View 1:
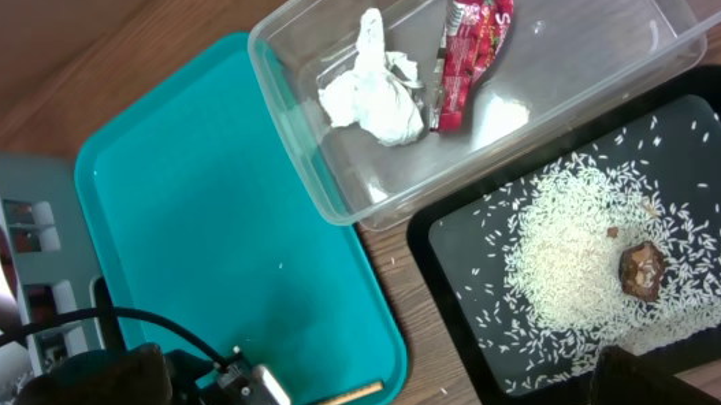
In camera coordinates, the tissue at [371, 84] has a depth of 39.2 cm.
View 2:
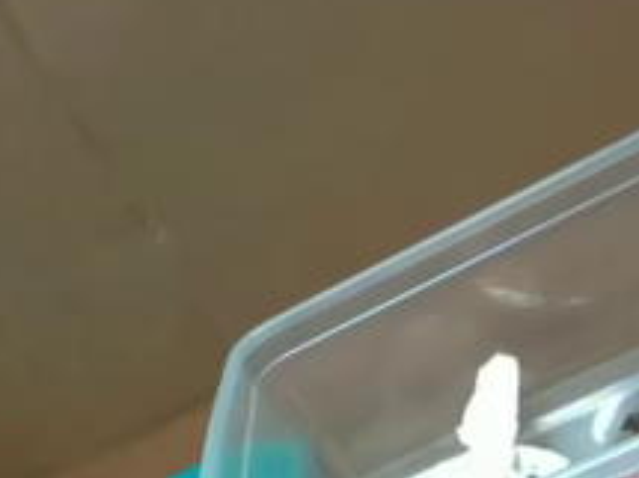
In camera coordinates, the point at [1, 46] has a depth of 57.8 cm.
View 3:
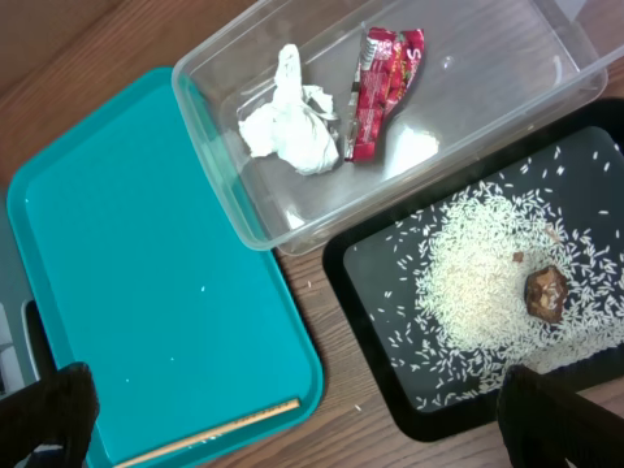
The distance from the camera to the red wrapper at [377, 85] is 37.9 cm.
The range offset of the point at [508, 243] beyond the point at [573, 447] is 29.3 cm.
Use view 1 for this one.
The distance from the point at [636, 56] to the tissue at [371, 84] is 21.8 cm.
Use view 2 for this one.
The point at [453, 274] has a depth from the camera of 40.2 cm.
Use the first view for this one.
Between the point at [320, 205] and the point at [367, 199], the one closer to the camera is the point at [320, 205].
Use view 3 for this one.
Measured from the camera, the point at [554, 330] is 35.1 cm away.
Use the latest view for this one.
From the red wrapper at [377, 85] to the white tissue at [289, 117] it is 8.4 cm.
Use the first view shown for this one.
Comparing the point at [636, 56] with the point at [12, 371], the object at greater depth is the point at [12, 371].
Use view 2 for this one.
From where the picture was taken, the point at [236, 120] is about 59.2 cm away.
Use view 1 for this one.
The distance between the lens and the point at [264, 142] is 47.6 cm.
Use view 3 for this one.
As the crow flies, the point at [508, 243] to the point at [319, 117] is 20.3 cm.
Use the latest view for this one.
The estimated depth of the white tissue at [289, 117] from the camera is 38.9 cm.
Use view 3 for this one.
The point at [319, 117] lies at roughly 40.2 cm from the camera.
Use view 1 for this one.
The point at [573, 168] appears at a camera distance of 36.2 cm.
